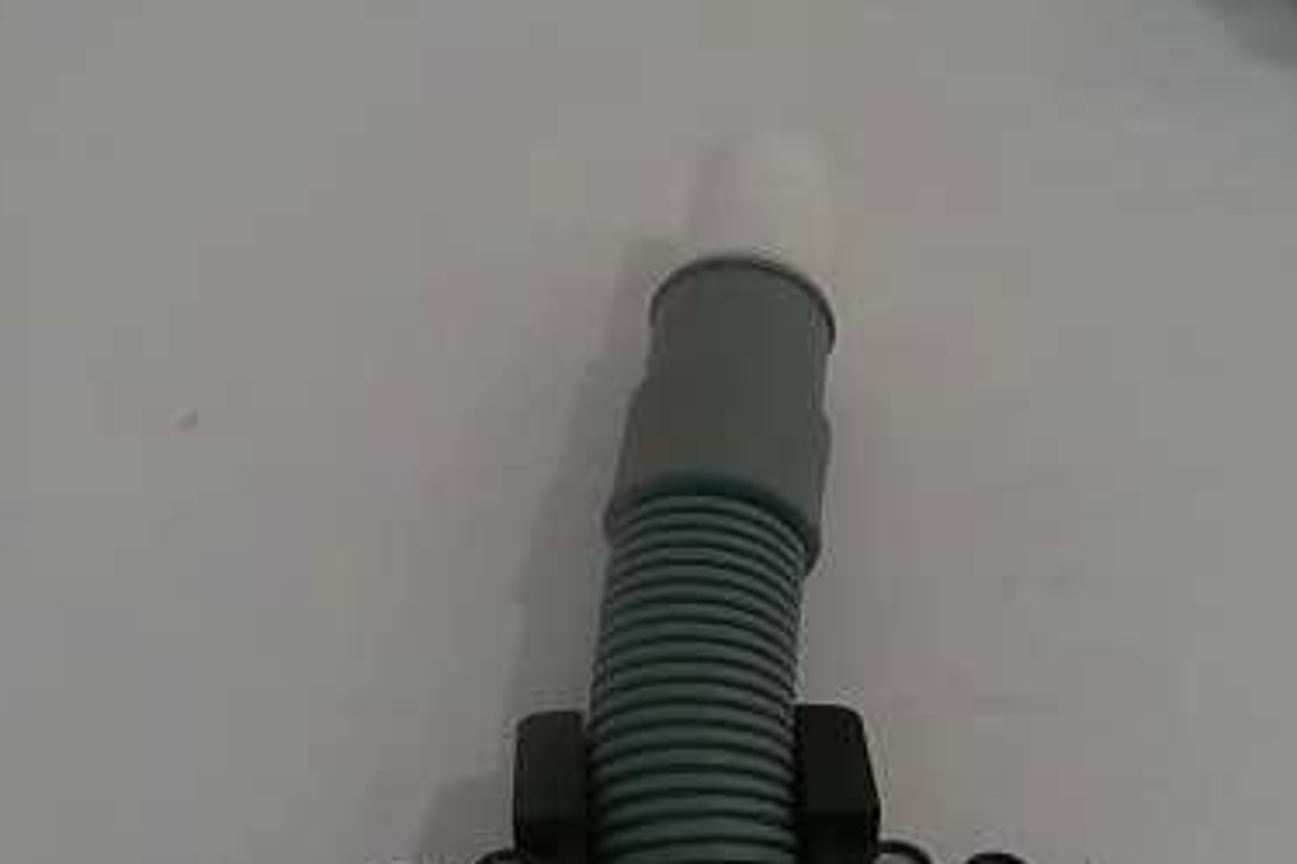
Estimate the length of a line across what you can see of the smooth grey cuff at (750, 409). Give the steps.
Physical size ≈ 2.3 cm
Opposite edges: (641, 385), (830, 427)
Size in pixels = sqrt((830 - 641)^2 + (427 - 385)^2) = 194 px
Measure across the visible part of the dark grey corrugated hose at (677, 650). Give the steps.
Physical size ≈ 2.2 cm
Opposite edges: (596, 648), (797, 653)
Size in pixels = sqrt((797 - 596)^2 + (653 - 648)^2) = 201 px
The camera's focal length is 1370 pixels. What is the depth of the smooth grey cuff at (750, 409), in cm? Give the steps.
Distance = focal length * physical size / size in pixels = 1370 * 2.3 / 194 = 16.2 cm
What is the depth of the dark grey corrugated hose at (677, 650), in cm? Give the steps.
Distance = focal length * physical size / size in pixels = 1370 * 2.2 / 201 = 15.0 cm
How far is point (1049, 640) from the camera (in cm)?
15.5
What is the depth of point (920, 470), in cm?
16.8
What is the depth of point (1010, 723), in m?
0.148
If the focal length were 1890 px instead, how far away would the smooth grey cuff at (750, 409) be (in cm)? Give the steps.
Distance = focal length * physical size / size in pixels = 1890 * 2.3 / 194 = 22.4 cm
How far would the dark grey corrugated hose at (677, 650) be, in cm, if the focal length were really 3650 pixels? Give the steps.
Distance = focal length * physical size / size in pixels = 3650 * 2.2 / 201 = 40.0 cm
